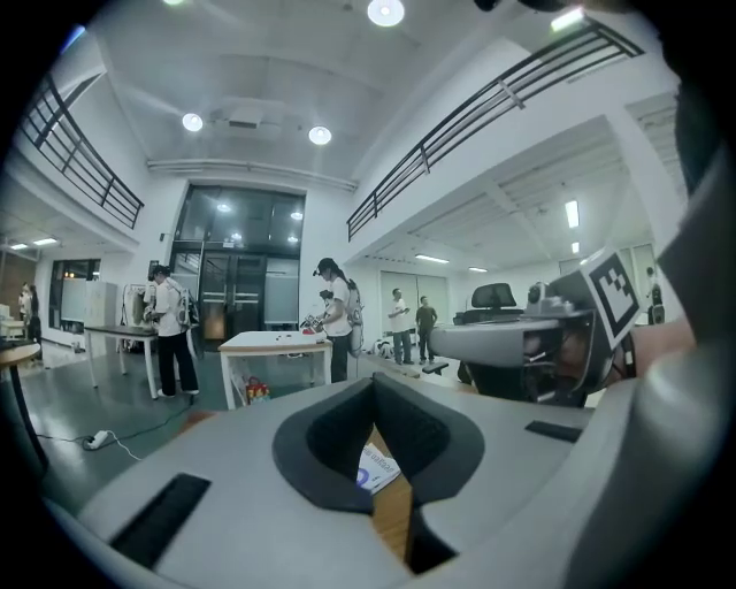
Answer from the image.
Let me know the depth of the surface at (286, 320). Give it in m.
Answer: Measured from the camera, the surface at (286, 320) is 3.95m away.
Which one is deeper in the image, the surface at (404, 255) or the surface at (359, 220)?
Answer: Seen from the camera, of the surface at (359, 220) and the surface at (404, 255) the further one is the surface at (404, 255).
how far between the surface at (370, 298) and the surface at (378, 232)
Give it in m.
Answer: The distance of the surface at (370, 298) from the surface at (378, 232) is about 2.13m.
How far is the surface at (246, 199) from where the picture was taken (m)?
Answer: The depth of the surface at (246, 199) is 3.57m.
